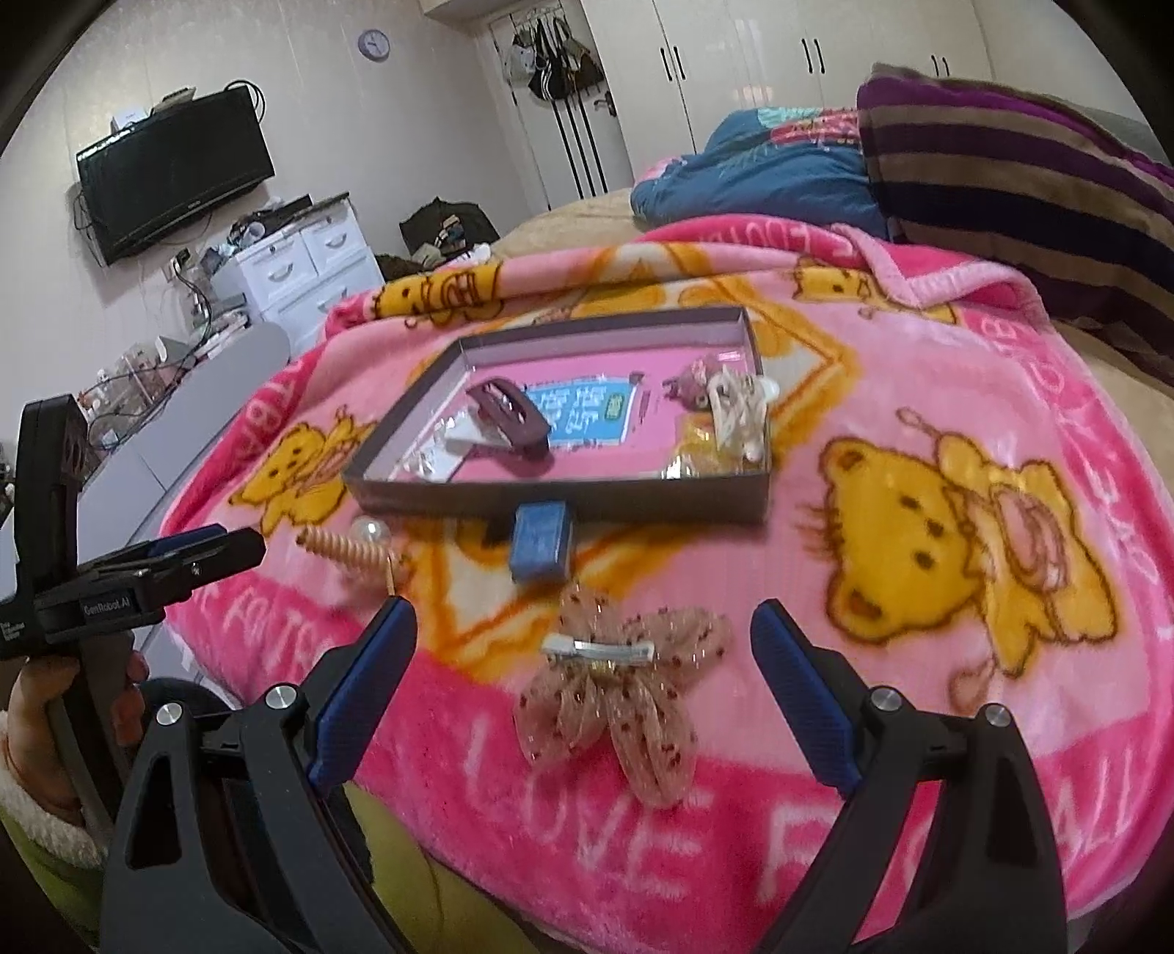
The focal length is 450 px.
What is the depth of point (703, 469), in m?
0.26
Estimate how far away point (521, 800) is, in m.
0.17
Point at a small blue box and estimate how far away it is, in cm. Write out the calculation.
Pixel: (540, 548)
Edge pixels: (511, 542), (570, 542)
Size in pixels = 570 - 511 = 59 px
Actual size ≈ 3.2 cm
Distance from the camera = focal length · actual size / size in pixels = 450 · 3.2 / 59 = 24.4 cm
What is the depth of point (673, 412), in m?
0.33
